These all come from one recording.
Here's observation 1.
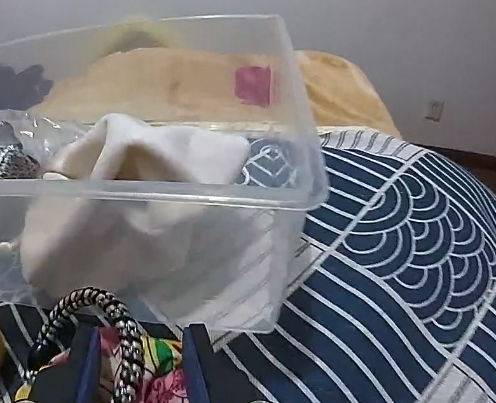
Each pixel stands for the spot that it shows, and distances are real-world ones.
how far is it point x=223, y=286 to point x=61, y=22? 1.55 m
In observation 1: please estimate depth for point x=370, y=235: 0.17 m
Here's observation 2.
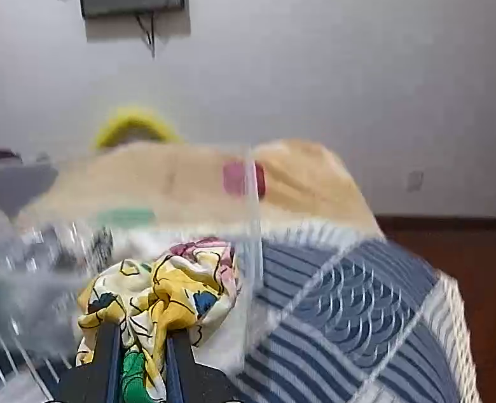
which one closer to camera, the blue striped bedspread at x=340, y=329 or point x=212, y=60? the blue striped bedspread at x=340, y=329
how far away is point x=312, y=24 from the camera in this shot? 1.44 m
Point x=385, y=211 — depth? 1.81 m
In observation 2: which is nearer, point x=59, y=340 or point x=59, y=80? point x=59, y=340
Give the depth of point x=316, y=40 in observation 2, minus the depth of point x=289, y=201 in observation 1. 1.37 m
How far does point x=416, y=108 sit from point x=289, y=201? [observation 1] 1.73 m
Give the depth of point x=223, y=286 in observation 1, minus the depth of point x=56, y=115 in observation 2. -1.36 m
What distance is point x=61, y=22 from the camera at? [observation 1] 1.30 m
